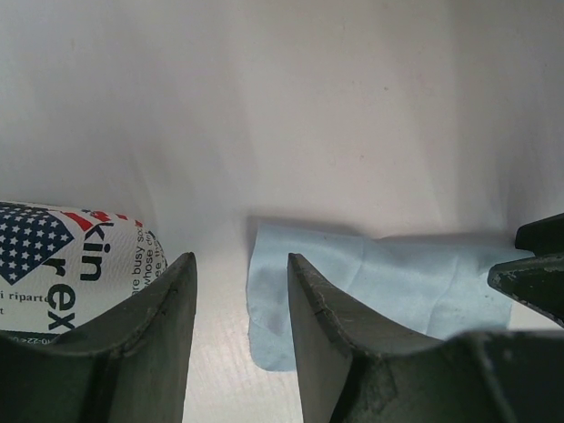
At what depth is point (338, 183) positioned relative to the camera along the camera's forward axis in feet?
0.619

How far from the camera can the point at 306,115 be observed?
0.181 metres

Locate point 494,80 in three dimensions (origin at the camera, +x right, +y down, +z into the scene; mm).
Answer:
(100, -62, 196)

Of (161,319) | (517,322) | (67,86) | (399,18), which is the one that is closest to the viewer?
(161,319)

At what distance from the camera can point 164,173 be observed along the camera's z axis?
0.568 ft

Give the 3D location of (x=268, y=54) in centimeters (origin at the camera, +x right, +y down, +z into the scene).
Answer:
(-0.6, -7.0, 17.5)

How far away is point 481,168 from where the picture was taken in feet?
0.659

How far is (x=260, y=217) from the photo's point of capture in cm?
18.4

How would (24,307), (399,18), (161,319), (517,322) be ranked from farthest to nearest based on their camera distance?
1. (517,322)
2. (399,18)
3. (24,307)
4. (161,319)

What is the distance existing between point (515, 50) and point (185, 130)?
6.29 inches

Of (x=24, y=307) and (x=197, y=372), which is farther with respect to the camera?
(x=197, y=372)

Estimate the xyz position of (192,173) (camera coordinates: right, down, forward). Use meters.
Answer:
(-0.041, -0.017, 0.175)

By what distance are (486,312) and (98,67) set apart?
8.77 inches

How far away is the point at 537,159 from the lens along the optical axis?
0.206m

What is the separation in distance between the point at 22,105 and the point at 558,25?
24.8 cm

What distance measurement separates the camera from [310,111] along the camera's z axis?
181mm

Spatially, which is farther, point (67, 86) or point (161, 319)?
point (67, 86)

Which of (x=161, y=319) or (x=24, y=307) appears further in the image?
(x=24, y=307)

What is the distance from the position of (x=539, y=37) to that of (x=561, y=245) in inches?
3.86

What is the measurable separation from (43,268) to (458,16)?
20.7cm

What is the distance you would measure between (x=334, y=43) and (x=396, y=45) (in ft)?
0.095

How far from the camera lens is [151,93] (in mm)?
167

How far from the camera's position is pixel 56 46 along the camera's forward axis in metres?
0.158
